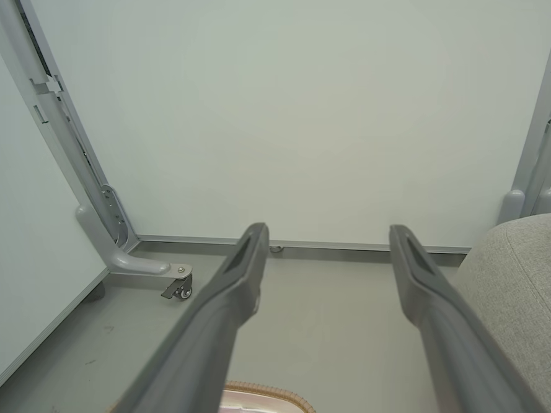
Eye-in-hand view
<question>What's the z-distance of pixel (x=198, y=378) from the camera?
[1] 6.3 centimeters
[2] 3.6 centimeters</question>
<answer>1</answer>
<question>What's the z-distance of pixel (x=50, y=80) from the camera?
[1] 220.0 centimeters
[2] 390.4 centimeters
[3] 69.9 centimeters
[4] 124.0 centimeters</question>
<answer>3</answer>
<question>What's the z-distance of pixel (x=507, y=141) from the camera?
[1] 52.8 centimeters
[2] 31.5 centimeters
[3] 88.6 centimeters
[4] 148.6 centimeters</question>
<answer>1</answer>
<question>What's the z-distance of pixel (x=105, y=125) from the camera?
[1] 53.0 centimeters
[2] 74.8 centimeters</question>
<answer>2</answer>
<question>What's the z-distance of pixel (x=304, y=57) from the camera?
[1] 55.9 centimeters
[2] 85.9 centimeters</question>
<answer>1</answer>
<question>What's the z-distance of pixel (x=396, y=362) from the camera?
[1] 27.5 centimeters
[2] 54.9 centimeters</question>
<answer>2</answer>
